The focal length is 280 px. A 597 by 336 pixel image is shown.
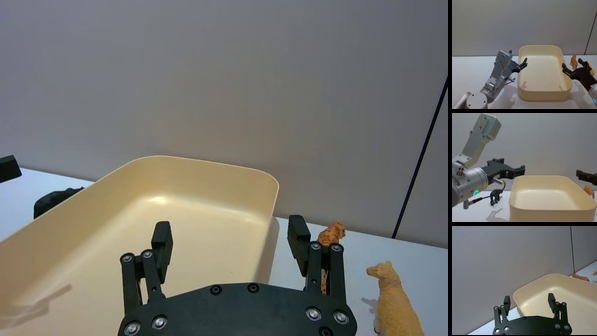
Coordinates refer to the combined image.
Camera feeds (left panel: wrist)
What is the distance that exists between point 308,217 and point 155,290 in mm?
368

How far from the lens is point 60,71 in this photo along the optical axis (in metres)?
0.474

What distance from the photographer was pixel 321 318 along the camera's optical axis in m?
0.101

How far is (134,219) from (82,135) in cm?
20.5

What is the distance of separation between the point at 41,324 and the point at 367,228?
0.450 metres

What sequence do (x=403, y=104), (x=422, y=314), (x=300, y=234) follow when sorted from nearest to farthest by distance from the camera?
(x=300, y=234)
(x=422, y=314)
(x=403, y=104)

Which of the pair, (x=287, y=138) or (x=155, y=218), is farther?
(x=155, y=218)

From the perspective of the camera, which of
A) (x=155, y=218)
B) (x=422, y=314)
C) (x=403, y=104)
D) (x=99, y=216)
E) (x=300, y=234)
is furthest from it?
(x=155, y=218)

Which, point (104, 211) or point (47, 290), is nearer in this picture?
point (47, 290)

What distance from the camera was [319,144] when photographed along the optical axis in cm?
40.4

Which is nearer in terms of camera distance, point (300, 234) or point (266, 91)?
point (300, 234)

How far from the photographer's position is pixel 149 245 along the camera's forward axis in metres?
0.395

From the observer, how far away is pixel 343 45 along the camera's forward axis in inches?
13.58

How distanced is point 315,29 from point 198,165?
26.2 centimetres

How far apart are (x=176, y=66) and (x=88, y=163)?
10.79 inches

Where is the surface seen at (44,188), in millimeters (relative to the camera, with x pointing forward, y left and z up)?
(524, 348, -40)

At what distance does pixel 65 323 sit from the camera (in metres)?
0.289

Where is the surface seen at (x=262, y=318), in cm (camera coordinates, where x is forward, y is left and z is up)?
(10.2, -1.4, -5.6)

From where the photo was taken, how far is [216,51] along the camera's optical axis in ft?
1.281

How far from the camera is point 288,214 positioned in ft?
1.525

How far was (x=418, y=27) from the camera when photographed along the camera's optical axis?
1.040ft

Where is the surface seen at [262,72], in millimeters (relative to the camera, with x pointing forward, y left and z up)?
(385, -51, 134)

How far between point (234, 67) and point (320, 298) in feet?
1.134
